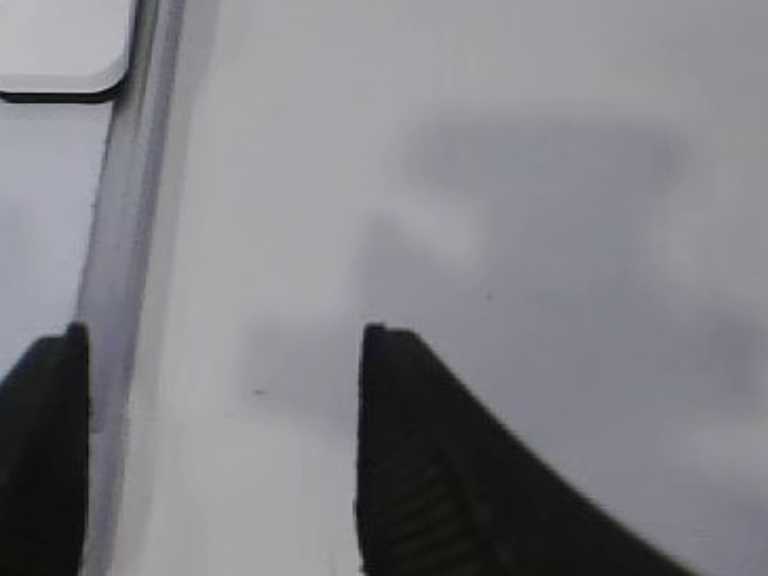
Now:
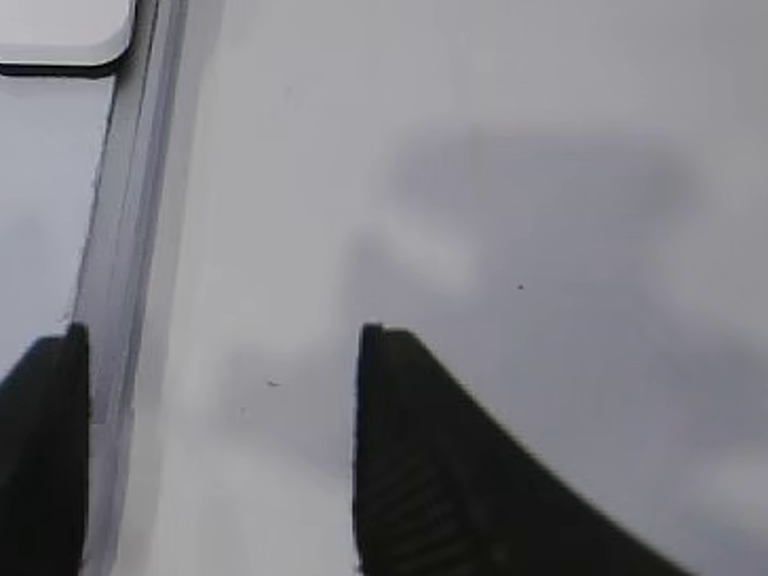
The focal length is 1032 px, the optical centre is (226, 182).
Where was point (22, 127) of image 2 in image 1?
[25, 151]
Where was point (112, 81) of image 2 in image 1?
[110, 106]
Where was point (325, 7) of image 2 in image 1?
[313, 31]
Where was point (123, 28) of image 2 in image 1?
[121, 56]
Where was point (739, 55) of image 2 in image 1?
[706, 74]
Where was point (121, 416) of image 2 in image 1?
[120, 425]
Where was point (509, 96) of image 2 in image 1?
[486, 115]
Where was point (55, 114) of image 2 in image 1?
[57, 139]
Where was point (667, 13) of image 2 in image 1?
[638, 34]
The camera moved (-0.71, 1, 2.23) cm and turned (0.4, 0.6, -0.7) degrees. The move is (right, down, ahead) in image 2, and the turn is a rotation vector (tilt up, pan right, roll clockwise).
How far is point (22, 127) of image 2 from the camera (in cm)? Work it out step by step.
Same point in image 1: (25, 151)
Lens distortion: small
With the camera's turn undone = (25, 151) rotated by (-0.4, -0.6, 0.7) degrees = (14, 156)
Parallax in y = 156 - 127 = 29 px
Pixels from centre = 156 - 182 = -26 px
Depth = (focal length * move down - pixels from centre * move ahead) / parallax = (1032 * 1 - (-26) * 2.23) / 29 = (1032 - (-57.98)) / 29 = 1089.98 / 29 = 37.6 cm
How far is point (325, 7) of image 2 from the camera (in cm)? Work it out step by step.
Same point in image 1: (313, 31)
Lens distortion: small
With the camera's turn undone = (313, 31) rotated by (-0.4, -0.6, 0.7) degrees = (304, 39)
Parallax in y = 39 - 7 = 32 px
Pixels from centre = 39 - 182 = -143 px
Depth = (focal length * move down - pixels from centre * move ahead) / parallax = (1032 * 1 - (-143) * 2.23) / 32 = (1032 - (-318.89)) / 32 = 1350.89 / 32 = 42.2 cm
